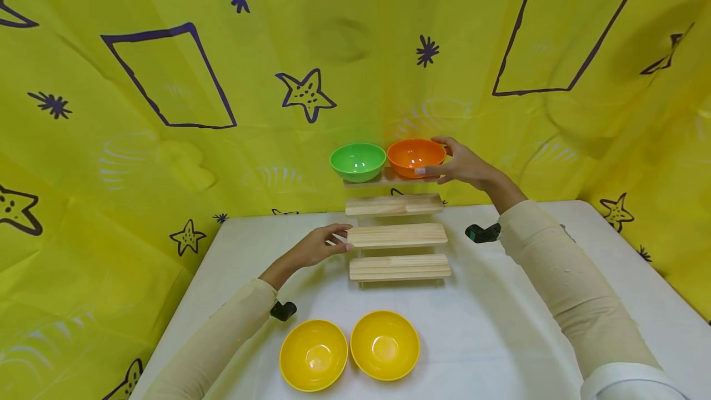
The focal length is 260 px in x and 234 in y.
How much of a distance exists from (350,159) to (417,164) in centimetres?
13.8

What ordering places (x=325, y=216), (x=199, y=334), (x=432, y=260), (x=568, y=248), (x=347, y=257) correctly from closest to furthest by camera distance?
1. (x=568, y=248)
2. (x=199, y=334)
3. (x=432, y=260)
4. (x=347, y=257)
5. (x=325, y=216)

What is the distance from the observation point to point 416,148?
21.25 inches

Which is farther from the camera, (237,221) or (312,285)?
(237,221)

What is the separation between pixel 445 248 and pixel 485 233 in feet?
0.640

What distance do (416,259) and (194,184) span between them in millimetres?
563

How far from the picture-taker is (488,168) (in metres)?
0.429

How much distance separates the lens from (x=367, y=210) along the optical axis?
544 millimetres

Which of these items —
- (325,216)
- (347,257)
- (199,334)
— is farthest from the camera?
(325,216)

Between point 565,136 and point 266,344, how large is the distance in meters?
0.750

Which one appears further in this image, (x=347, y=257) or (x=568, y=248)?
(x=347, y=257)

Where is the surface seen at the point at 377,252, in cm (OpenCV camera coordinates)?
(7.0, 15.4, 70.2)

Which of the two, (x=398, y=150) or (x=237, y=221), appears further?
(x=237, y=221)

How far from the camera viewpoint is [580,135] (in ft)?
1.741

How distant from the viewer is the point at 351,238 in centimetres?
54.3

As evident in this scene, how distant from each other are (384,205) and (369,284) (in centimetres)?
18.9

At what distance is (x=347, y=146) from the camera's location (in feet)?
1.738

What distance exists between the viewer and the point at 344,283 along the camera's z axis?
57.3 cm

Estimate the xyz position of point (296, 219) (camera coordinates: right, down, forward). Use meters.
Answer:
(-0.152, 0.058, 0.732)

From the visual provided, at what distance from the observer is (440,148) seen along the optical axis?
0.519 m

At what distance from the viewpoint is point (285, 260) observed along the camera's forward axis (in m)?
0.480

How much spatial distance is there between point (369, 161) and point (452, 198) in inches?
11.08

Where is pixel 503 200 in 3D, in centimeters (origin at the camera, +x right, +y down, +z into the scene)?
(23.7, -0.1, 40.7)
